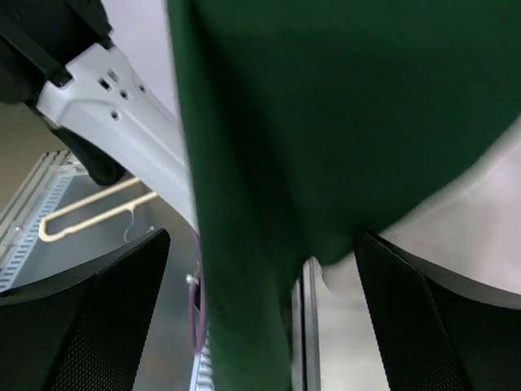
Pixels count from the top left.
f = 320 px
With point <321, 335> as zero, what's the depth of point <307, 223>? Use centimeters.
-22.4
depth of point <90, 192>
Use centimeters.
61.8
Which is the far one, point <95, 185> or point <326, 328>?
point <95, 185>
